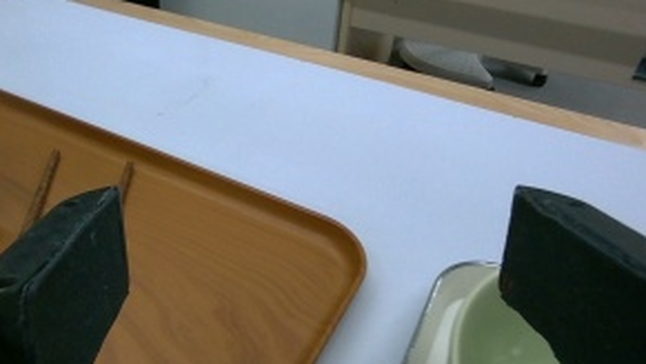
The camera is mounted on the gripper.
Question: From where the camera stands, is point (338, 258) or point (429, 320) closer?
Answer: point (429, 320)

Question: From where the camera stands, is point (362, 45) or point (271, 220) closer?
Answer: point (271, 220)

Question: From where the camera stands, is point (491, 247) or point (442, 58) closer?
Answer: point (491, 247)

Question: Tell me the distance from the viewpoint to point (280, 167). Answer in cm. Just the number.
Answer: 32.0

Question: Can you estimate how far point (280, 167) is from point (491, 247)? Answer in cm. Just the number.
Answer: 13.6

